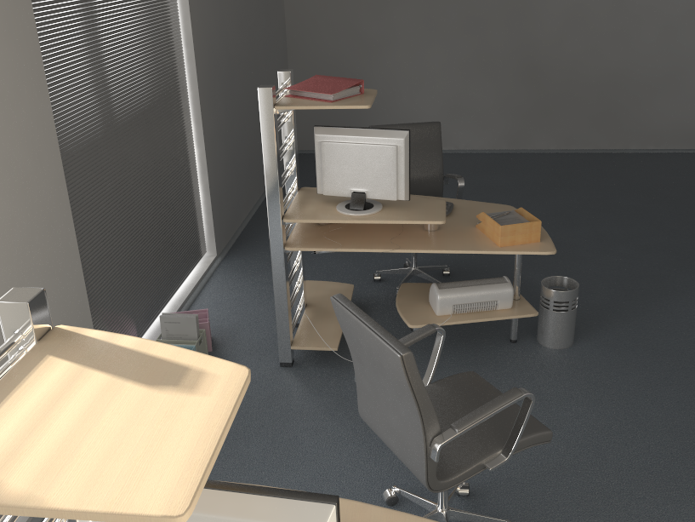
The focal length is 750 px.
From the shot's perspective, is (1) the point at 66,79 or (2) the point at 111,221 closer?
(1) the point at 66,79

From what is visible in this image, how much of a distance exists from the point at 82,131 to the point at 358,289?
2.19 meters

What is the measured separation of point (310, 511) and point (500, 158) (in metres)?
7.05

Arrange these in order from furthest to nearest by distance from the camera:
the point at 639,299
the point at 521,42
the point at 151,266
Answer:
1. the point at 521,42
2. the point at 639,299
3. the point at 151,266

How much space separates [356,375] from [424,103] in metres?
5.74

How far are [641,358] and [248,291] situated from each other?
254 centimetres

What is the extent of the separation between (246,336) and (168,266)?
2.43 ft

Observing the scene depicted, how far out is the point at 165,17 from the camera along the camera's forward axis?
474 cm

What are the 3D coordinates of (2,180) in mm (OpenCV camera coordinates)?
(-1331, -312, 2899)

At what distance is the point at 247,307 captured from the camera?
4.96 metres

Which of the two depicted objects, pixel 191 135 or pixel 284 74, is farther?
pixel 191 135

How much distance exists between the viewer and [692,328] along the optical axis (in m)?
4.52

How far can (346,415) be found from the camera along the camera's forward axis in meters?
3.81

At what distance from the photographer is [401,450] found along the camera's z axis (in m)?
2.66

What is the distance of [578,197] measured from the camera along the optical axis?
6.76 metres

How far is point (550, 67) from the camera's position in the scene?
7826 millimetres

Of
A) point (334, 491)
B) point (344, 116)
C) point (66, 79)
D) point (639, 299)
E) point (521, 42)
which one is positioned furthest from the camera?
point (344, 116)

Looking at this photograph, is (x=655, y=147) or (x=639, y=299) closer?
(x=639, y=299)

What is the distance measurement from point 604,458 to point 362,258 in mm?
2622

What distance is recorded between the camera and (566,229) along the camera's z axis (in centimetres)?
606

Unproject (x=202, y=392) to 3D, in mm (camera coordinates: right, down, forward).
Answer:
(-261, 237, 1359)

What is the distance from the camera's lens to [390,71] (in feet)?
26.4

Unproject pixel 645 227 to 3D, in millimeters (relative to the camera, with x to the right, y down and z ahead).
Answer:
(2370, -264, 6038)
